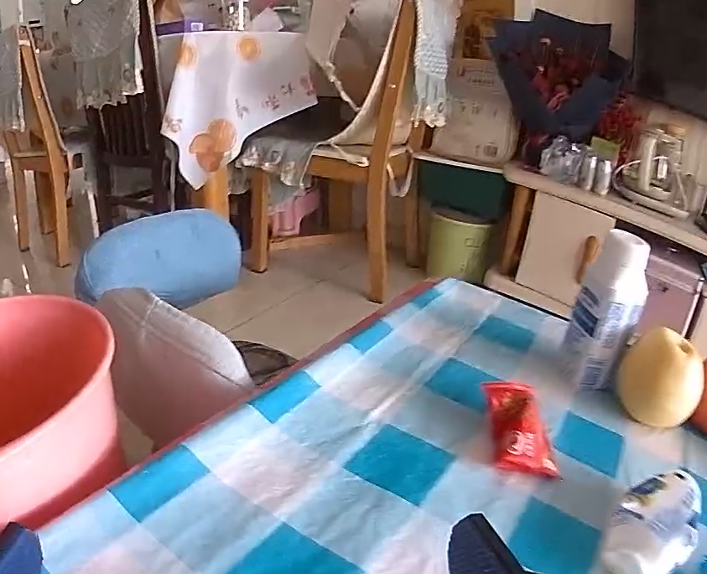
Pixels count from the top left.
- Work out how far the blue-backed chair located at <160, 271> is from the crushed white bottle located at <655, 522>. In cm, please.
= 61.4
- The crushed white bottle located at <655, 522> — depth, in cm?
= 24.8
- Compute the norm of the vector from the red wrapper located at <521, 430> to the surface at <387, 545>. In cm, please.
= 12.6
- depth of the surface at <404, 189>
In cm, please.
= 162.5
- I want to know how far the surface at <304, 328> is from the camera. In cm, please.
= 139.6
